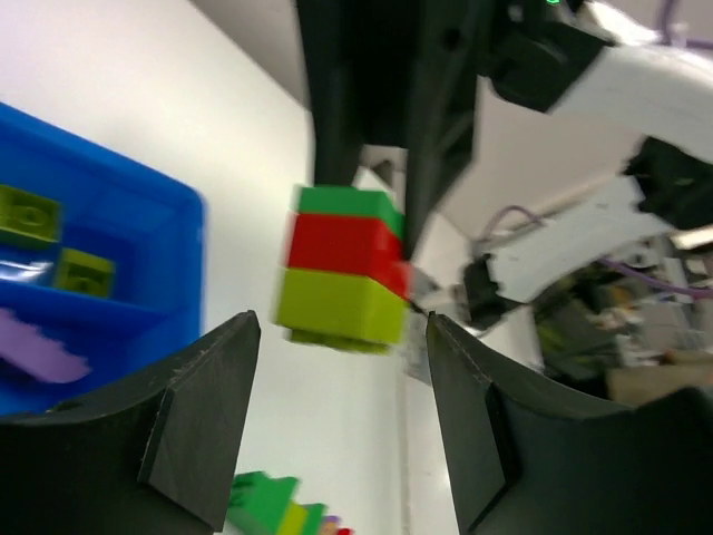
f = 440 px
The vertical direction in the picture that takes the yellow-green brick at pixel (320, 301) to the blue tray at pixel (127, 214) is up.
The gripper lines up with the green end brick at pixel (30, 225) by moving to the left.
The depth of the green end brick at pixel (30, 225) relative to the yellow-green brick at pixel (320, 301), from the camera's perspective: farther.
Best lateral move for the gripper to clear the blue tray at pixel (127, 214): right.
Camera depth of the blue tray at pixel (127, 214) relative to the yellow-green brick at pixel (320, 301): farther.
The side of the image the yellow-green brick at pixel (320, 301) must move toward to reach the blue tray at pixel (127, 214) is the left.
